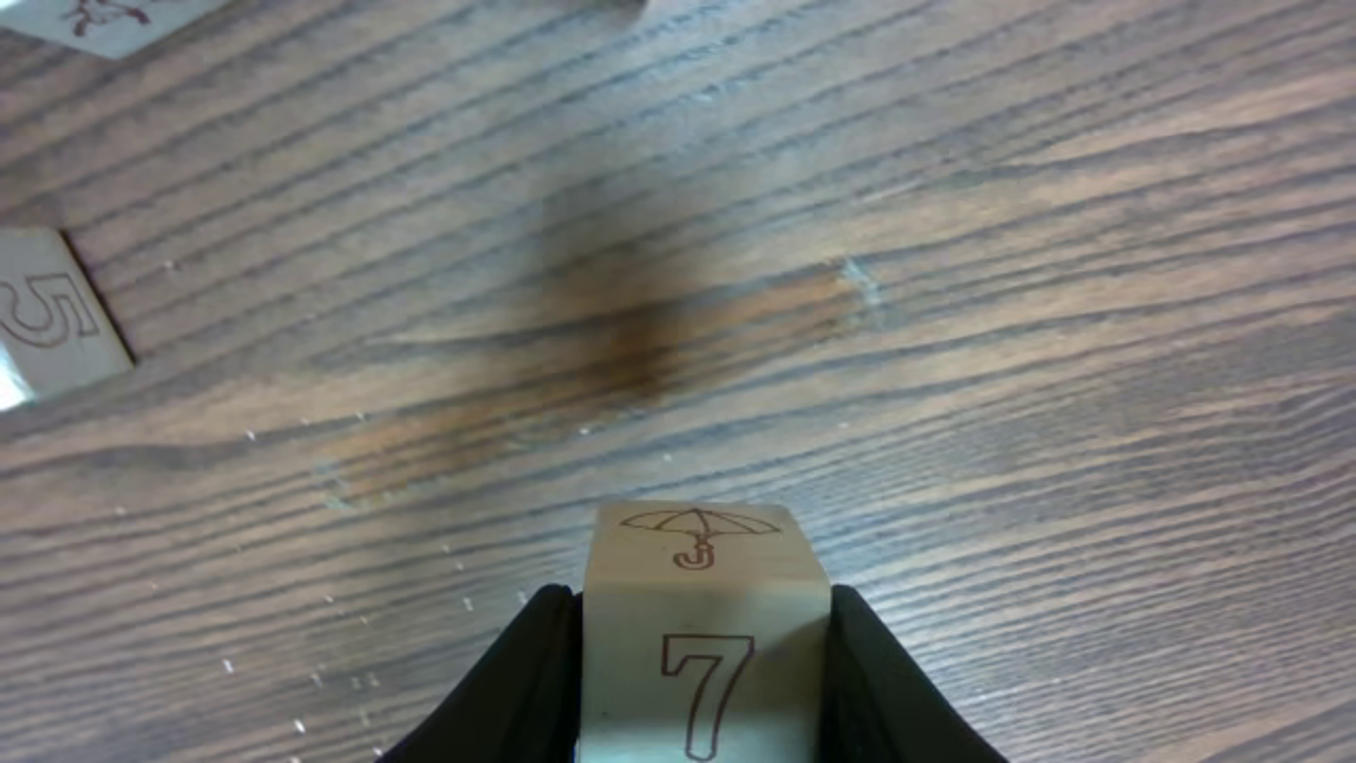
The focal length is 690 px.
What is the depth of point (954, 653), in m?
0.176
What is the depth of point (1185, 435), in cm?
16.5
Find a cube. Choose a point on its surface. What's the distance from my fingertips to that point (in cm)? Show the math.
Where the fingertips would meet: pixel (673, 627), depth ≈ 9.5 cm
Cube: pixel (704, 581), depth ≈ 8.2 cm
Forward = object depth − fingertip depth = 8.2 − 9.5 = -1.3 cm
Right of the fingertips ≈ 0.4 cm
Down from the fingertips ≈ -1.0 cm
Total distance = √(forward² + right² + down²) = √((-1.3)² + 0.4² + (-1.0)²) = 1.7 cm
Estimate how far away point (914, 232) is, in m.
0.149
